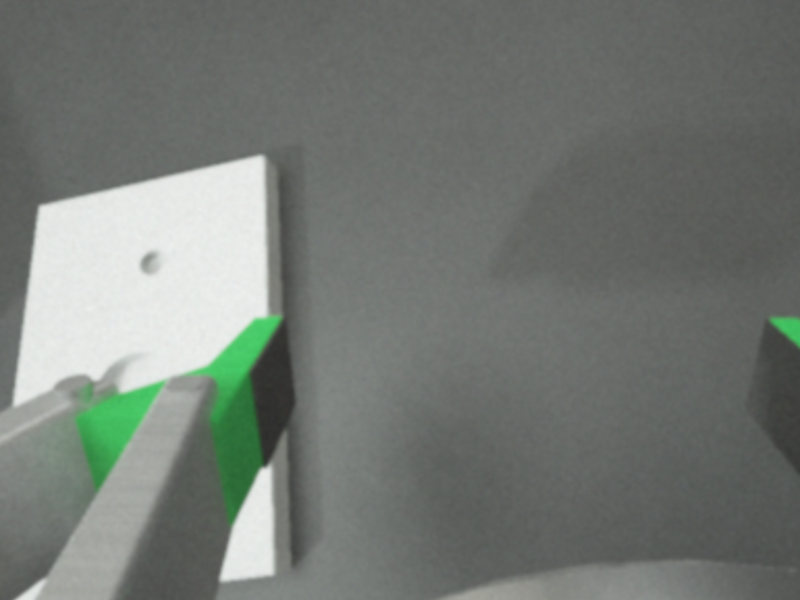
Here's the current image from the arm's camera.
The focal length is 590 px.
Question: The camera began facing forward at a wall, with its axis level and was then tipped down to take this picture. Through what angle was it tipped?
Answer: 66 degrees

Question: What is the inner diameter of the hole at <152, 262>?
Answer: 8mm

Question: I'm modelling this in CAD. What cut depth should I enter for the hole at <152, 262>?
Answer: 4mm

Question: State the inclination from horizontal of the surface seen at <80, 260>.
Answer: 0 degrees

